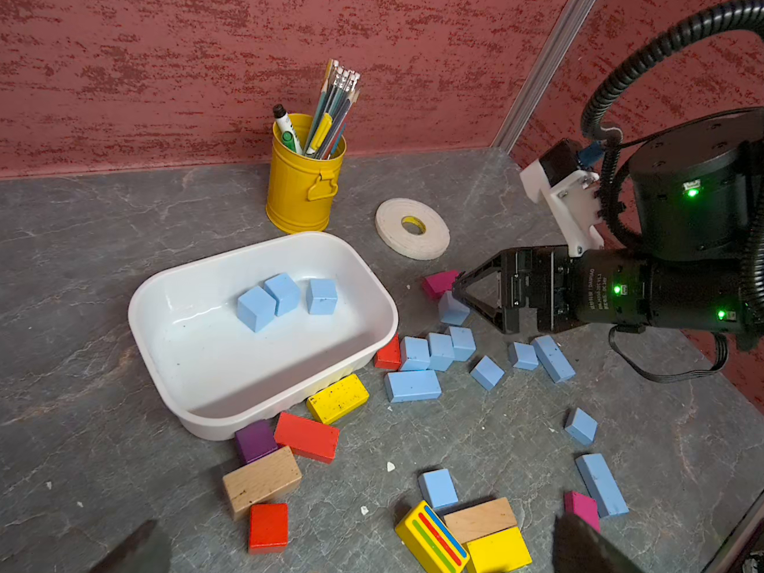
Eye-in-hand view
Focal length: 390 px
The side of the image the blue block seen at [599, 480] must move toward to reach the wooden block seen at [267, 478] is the left.
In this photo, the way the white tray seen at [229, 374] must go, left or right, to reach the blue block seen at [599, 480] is right.
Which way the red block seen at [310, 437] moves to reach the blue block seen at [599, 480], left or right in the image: right.
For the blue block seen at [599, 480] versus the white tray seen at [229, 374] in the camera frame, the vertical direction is down.
